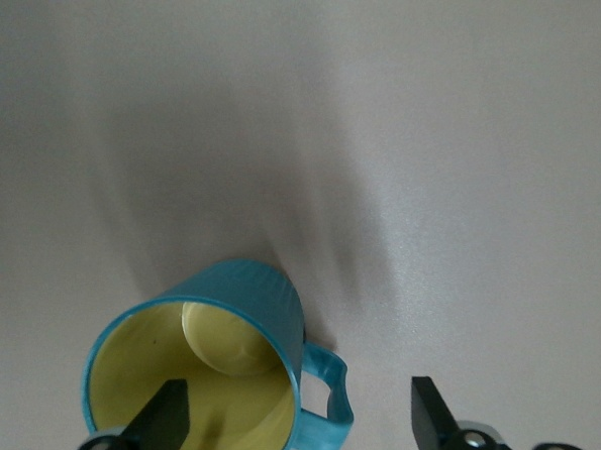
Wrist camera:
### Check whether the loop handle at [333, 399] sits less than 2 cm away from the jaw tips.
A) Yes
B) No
B

